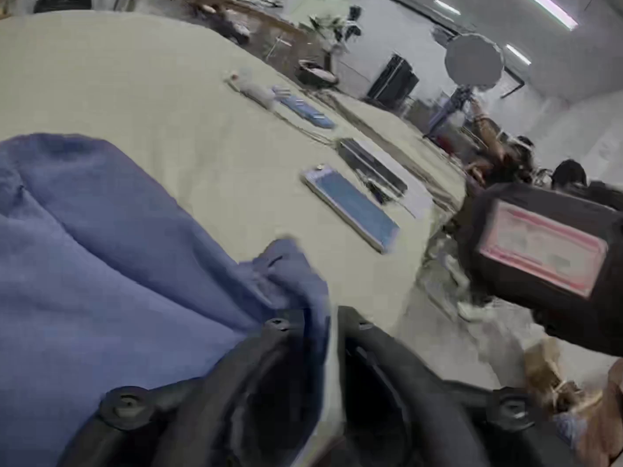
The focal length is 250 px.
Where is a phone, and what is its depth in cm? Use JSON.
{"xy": [330, 186], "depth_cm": 34.3}
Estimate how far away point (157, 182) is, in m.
0.20
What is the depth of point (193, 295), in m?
0.11
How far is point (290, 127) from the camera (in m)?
0.45
